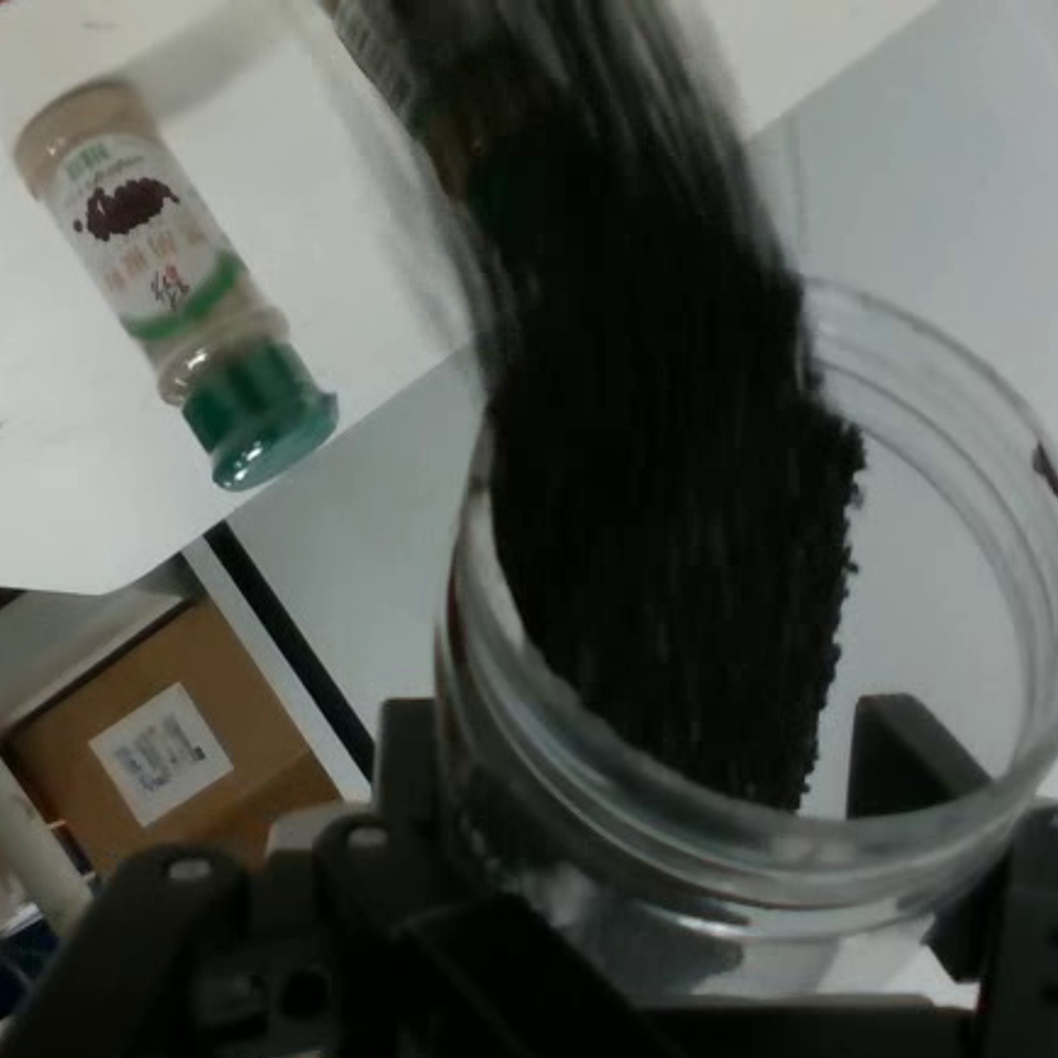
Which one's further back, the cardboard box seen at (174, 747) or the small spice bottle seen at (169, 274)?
The cardboard box
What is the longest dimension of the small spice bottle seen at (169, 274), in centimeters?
Roughly 10.7cm
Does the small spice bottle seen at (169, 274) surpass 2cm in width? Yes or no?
Yes
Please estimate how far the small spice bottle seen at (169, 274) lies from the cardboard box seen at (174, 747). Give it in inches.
Roughly 40.0in
